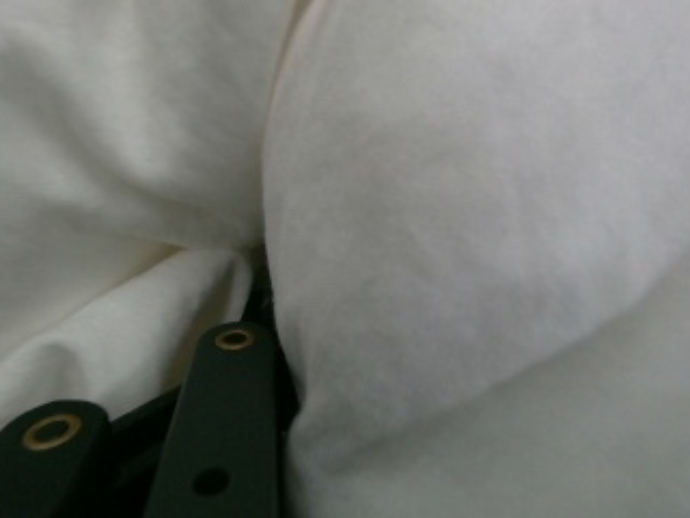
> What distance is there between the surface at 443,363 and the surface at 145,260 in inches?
4.0 inches
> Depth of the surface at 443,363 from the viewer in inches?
2.8 inches
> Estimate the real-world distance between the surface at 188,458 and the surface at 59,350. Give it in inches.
2.7 inches
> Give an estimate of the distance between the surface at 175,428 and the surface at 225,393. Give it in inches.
0.4 inches
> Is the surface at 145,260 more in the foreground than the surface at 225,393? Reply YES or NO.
NO
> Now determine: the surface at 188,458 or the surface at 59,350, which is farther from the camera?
the surface at 59,350
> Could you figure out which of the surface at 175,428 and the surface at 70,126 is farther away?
the surface at 70,126
